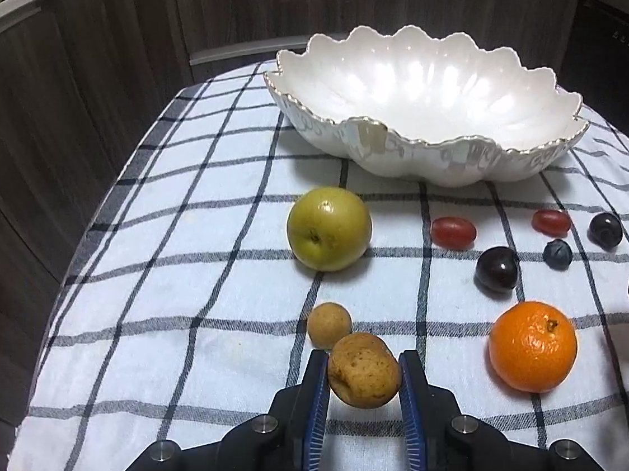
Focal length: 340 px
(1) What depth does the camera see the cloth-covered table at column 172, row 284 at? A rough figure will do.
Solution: Around 19 centimeters
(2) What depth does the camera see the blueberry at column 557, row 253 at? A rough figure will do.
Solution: Around 20 centimeters
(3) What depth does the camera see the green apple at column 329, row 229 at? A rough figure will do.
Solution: Around 18 centimeters
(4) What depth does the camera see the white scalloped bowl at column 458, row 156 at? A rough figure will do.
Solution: Around 18 centimeters
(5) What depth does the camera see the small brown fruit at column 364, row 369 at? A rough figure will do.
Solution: Around 10 centimeters
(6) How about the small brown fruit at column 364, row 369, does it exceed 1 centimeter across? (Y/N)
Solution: Y
